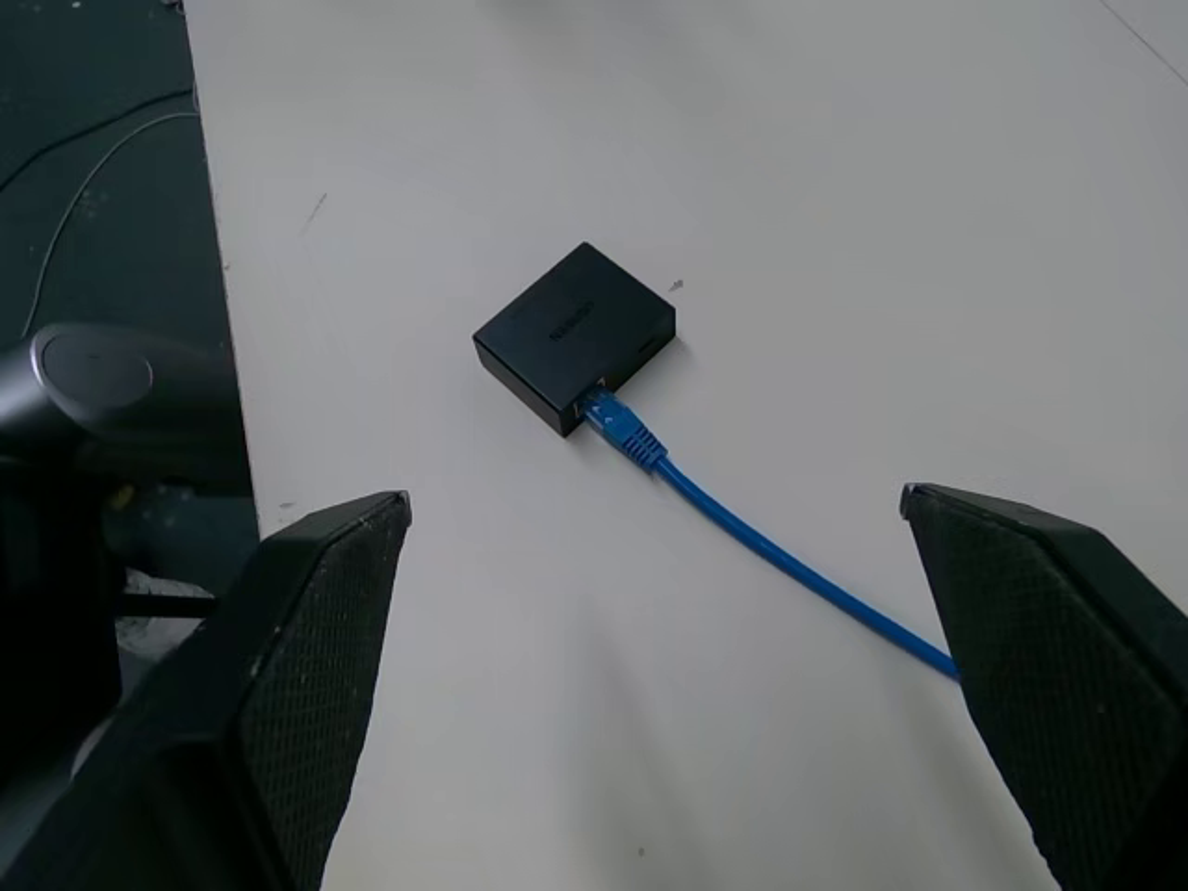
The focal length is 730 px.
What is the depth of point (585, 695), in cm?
20.8
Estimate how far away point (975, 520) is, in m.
0.085
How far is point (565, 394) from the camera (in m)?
0.232
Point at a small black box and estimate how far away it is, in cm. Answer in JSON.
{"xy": [583, 329], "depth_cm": 24.2}
